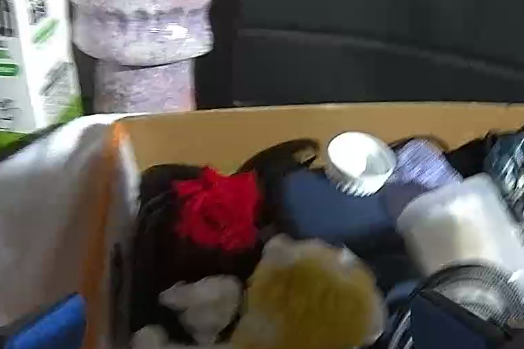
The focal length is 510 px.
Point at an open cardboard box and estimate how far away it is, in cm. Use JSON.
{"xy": [322, 115], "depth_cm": 33.2}
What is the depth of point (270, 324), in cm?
19.9
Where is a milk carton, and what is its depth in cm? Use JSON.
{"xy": [9, 19], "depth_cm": 32.4}
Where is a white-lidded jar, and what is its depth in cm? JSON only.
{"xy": [362, 157], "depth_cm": 30.4}
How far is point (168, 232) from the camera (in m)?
0.303
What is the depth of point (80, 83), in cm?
45.6
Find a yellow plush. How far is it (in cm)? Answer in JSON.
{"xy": [304, 313], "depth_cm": 19.5}
